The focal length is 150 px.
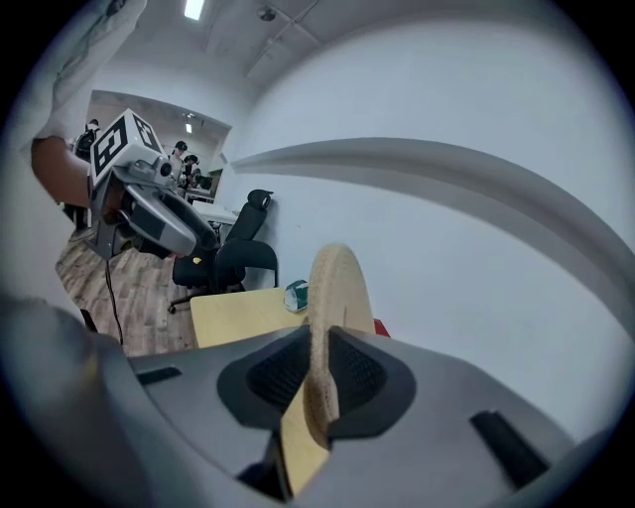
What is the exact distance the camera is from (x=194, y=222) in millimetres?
166

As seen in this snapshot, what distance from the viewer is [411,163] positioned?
0.550m

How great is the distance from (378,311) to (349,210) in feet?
1.677

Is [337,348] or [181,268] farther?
[181,268]

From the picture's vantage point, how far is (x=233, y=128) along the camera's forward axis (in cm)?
202.8

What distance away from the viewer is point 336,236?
801 millimetres

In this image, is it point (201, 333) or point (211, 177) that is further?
point (211, 177)

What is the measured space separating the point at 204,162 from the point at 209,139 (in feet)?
2.593

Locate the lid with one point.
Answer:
(335, 293)

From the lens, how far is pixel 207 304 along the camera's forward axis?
424 millimetres

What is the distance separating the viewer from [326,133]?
0.678 meters

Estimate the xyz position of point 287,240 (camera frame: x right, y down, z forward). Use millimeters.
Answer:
(-245, -99, 1093)

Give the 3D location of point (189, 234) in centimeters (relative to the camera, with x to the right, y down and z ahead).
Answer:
(-12.7, -1.9, 11.7)

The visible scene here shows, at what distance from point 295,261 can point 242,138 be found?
2.382 metres

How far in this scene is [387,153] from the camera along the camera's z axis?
0.578m

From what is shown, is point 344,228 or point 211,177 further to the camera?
point 211,177

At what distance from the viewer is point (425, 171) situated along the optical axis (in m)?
0.513

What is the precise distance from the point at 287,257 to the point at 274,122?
1.339m
